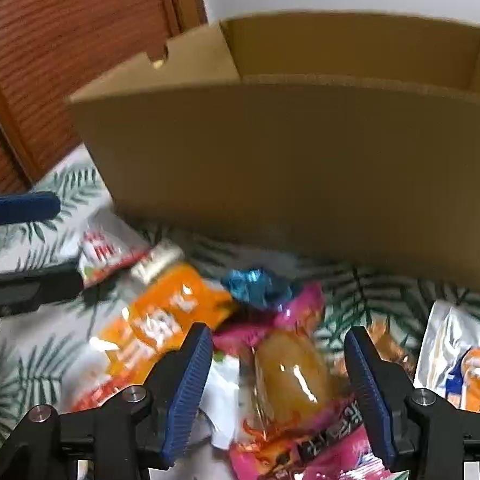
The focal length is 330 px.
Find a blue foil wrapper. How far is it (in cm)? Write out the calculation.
Location: (258, 288)
Endpoints: (228, 274), (287, 302)
Apparent size = √((287 - 228)² + (302 - 274)²) = 65 px
Real size ≈ 3.4 cm
Distance from the camera = focal length · real size / apparent size = 330 · 3.4 / 65 = 17.3 cm
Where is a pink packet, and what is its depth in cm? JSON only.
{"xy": [287, 478], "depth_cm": 12.6}
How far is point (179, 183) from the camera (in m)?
0.210
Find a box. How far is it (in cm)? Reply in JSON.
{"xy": [386, 142], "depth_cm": 13.4}
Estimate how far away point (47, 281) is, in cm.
11.6
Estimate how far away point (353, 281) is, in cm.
20.5
